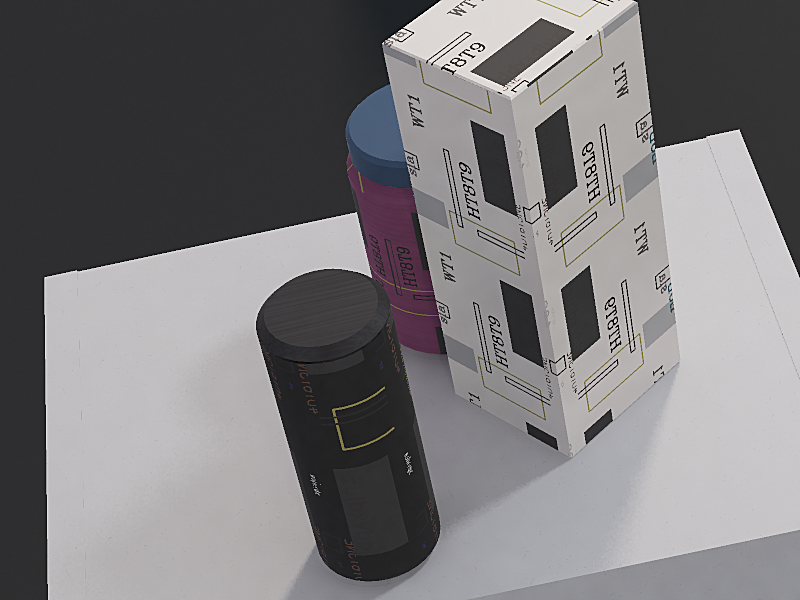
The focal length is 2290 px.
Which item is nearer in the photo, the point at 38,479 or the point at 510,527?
the point at 510,527

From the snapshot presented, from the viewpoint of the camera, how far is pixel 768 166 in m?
3.344

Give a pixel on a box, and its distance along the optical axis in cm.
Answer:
[539,206], 90.2 cm

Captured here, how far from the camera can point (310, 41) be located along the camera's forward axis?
3.783 m

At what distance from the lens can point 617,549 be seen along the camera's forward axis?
37.28 inches

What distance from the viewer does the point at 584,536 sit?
0.955 metres

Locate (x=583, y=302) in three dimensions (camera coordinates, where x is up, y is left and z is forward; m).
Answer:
(-0.001, -0.076, 0.950)

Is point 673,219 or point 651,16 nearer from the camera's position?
point 673,219

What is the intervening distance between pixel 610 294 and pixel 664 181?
17.2 cm

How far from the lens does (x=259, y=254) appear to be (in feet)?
3.709

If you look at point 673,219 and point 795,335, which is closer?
point 795,335

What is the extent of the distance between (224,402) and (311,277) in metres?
0.170

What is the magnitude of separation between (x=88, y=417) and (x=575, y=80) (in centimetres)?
30.8

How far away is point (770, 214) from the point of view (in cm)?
108.8

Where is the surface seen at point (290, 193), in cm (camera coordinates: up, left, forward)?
(16.2, 16.7, 348.6)

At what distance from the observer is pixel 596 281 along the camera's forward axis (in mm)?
951

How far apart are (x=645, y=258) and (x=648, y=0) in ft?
9.164

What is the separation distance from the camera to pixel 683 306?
41.36 inches
